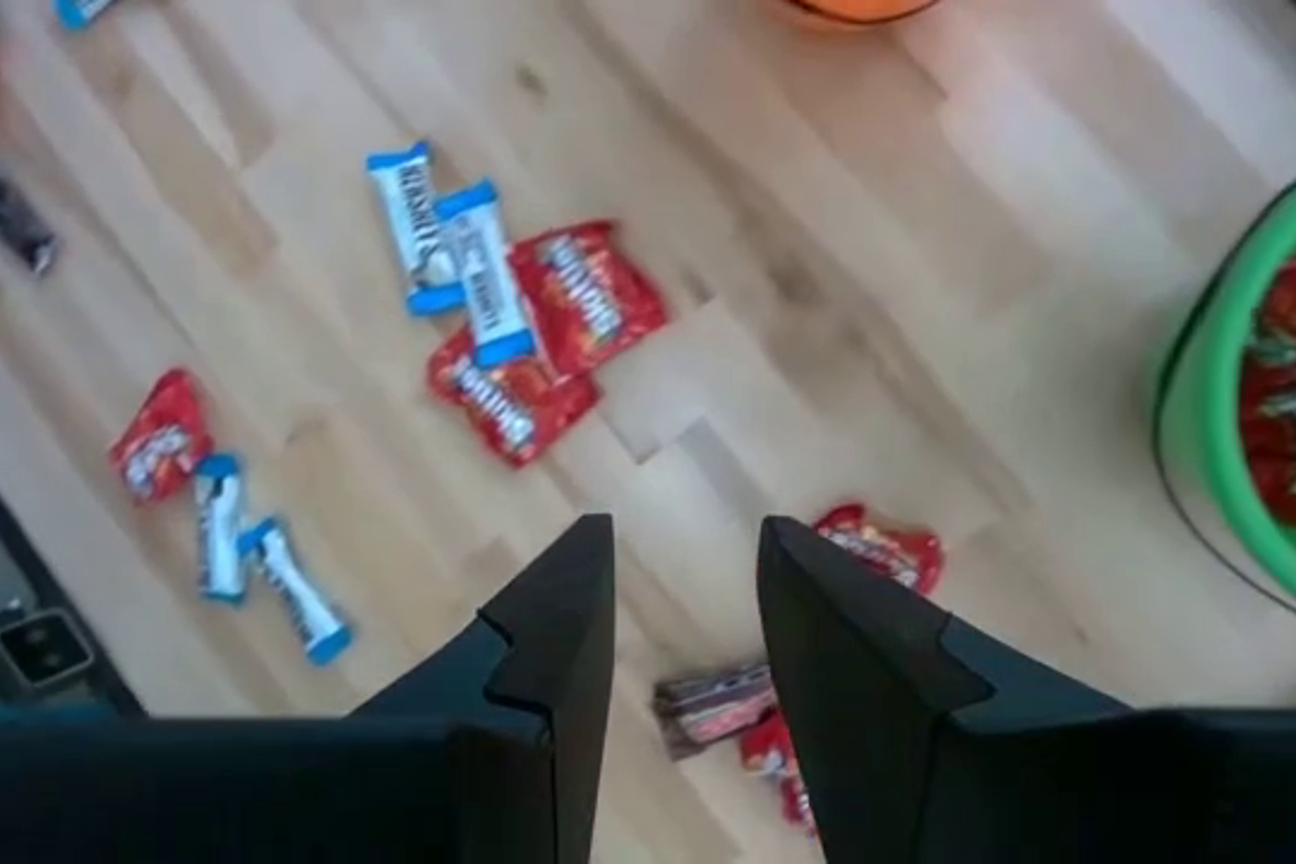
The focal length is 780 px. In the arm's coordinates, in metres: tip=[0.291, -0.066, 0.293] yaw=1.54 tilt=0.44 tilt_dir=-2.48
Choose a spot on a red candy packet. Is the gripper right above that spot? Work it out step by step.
Red candy packet: pixel (596, 301)
Going straight down, the gripper lands at: (826, 449)
Gap right in the picture: about -0.113 m
Gap up in the picture: about 0.076 m
Picture right, in the arm's axes = (cos(yaw), sin(yaw)) = (cos(1.54), sin(1.54)) = (0.031, 1.000)
Picture up, in the arm's axes = (-sin(yaw), cos(yaw)) = (-1.000, 0.031)
Move = gap right * picture right + gap up * picture up = -0.113 * (0.031, 1.000) + 0.076 * (-1.000, 0.031) = (-0.080, -0.111) m
Goal = tip + move = (0.291, -0.066) + (-0.080, -0.111) = (0.211, -0.177) m
Length of the move = sqrt((-0.080)^2 + (-0.111)^2) = 0.137 m
Lined up (within 0.02 m)? 0.137 >= 0.02, so no
